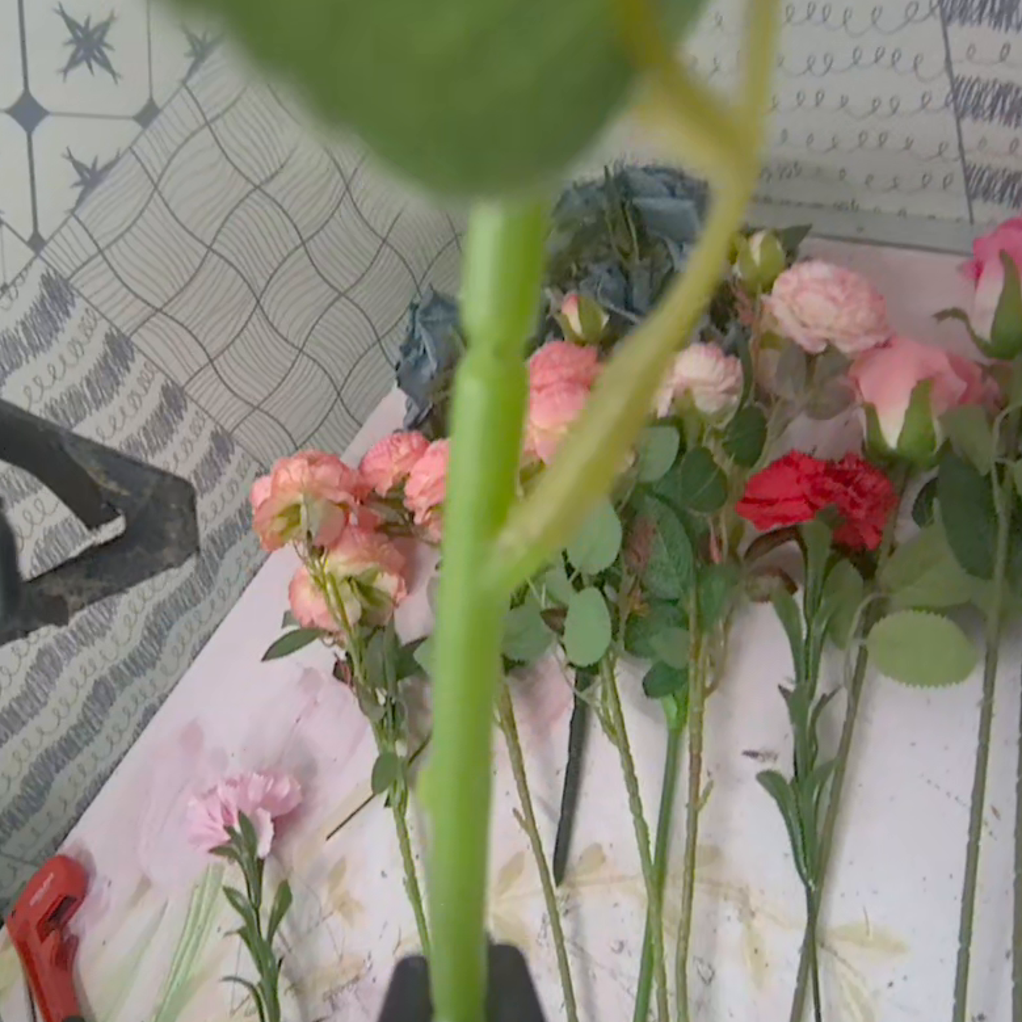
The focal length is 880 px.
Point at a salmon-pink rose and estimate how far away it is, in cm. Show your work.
Pixel: (303, 500)
Edges: (251, 505), (359, 493)
Apparent size = sqrt((359 - 251)^2 + (505 - 493)^2) = 109 px
Physical size: about 6.9 cm
Distance = focal length * physical size / apparent size = 880 * 6.9 / 109 = 55.7 cm
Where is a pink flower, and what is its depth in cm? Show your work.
Pixel: (819, 308)
Edges: (777, 279), (879, 343)
Apparent size = sqrt((879 - 777)^2 + (343 - 279)^2) = 120 px
Physical size: about 5.8 cm
Distance = focal length * physical size / apparent size = 880 * 5.8 / 120 = 42.5 cm
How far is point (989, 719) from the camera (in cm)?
35.5
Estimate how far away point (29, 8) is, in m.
0.546
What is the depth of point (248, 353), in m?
0.703
